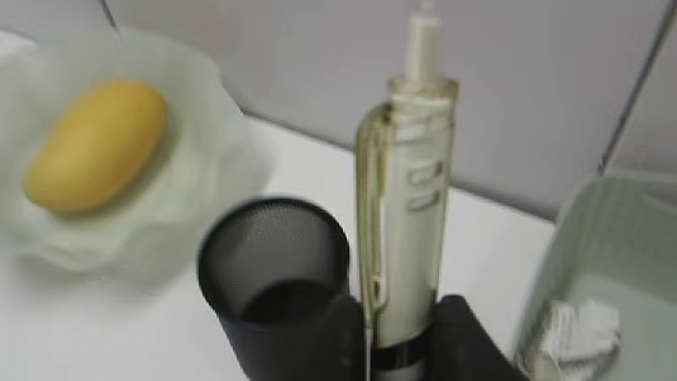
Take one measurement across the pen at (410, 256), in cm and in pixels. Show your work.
Physical size ~ 1.3 cm
Opposite edges: (361, 251), (439, 259)
Apparent size = sqrt((439 - 361)**2 + (259 - 251)**2) = 78 px
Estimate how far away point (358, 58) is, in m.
0.434
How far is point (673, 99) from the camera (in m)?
0.363
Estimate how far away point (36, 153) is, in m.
0.484
